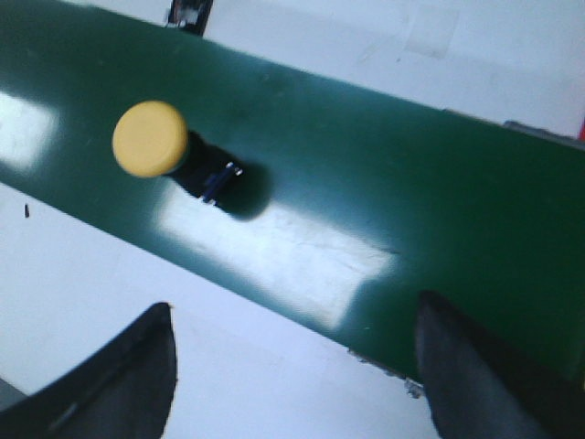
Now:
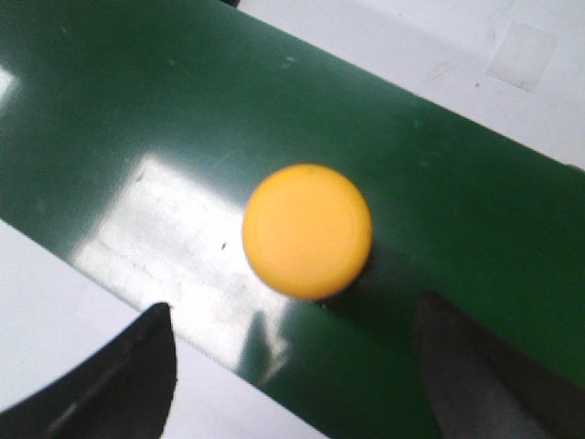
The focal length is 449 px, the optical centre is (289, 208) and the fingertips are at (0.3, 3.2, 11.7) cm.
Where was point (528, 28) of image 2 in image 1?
[434, 9]
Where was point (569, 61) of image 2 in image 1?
[471, 29]
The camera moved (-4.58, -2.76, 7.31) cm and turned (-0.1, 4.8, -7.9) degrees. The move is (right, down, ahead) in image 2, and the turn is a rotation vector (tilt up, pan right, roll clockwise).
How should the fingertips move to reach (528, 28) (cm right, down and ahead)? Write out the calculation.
Same point in image 1: (434, 9)
Lens distortion: small
Without the rotation = (434, 9) rotated by (0.1, -4.8, 7.9) degrees = (419, 32)
Shift in x = 419 - 528 = -109 px
Pixels from centre = 419 - 289 = 130 px
Depth = (focal length * move right - pixels from centre * move ahead) / shift = (449 * (-4.58) - 130 * 7.31) / (-109) = (-2056.42 - 950.3) / (-109) = -3006.72 / (-109) = 27.6 cm
Right of the camera ≈ 14.5 cm
Down from the camera ≈ -10.9 cm
From the fingertips = (right, down, depth) - fingertips = (14.5, -10.9, 27.6) - (0.3, 3.2, 11.7) = (14.2, -14.1, 15.9) cm
Between the fingers? no
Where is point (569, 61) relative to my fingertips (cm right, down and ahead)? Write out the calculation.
Same point in image 1: (471, 29)
Lens distortion: small
Without the rotation = (471, 29) rotated by (0.1, -4.8, 7.9) degrees = (451, 57)
Shift in x = 451 - 569 = -118 px
Pixels from centre = 451 - 289 = 162 px
Depth = (focal length * move right - pixels from centre * move ahead) / shift = (449 * (-4.58) - 162 * 7.31) / (-118) = (-2056.42 - 1184.22) / (-118) = -3240.64 / (-118) = 27.5 cm
Right of the camera ≈ 16.9 cm
Down from the camera ≈ -8.9 cm
From the fingertips = (right, down, depth) - fingertips = (16.9, -8.9, 27.5) - (0.3, 3.2, 11.7) = (16.6, -12.1, 15.8) cm
Between the fingers? no
